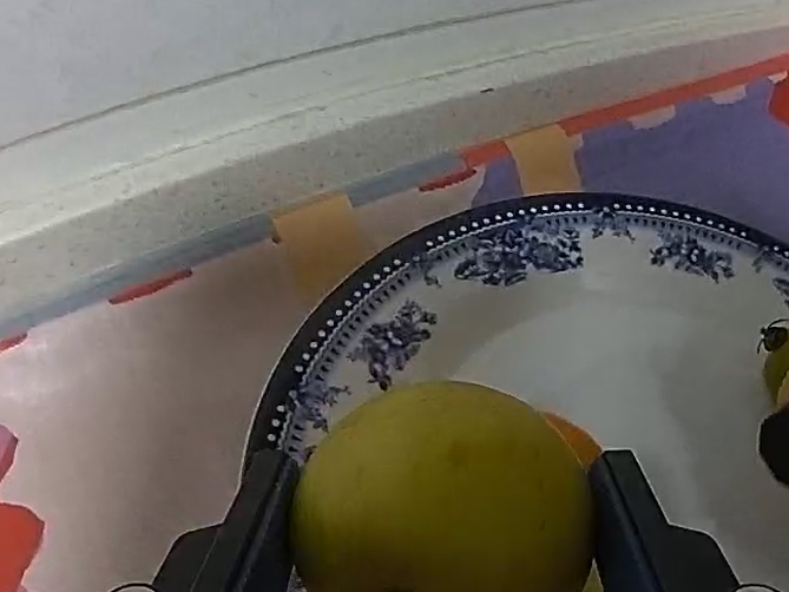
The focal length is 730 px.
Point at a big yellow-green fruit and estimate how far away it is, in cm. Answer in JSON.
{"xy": [441, 526], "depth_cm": 8.9}
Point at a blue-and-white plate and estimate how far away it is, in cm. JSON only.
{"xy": [618, 314], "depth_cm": 22.0}
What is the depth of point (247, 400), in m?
0.187
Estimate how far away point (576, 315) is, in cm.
21.8
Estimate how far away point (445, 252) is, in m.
0.221
